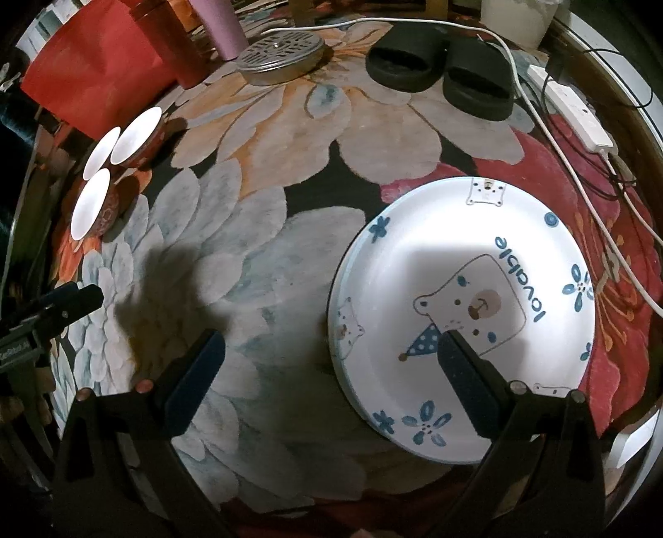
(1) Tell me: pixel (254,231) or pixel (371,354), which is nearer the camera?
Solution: Pixel (371,354).
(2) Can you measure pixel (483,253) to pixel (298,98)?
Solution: 27.4 cm.
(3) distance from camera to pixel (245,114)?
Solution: 28.0 cm.
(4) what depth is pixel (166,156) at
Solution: 28.9 cm.
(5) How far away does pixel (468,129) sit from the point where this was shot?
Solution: 22.4 cm.
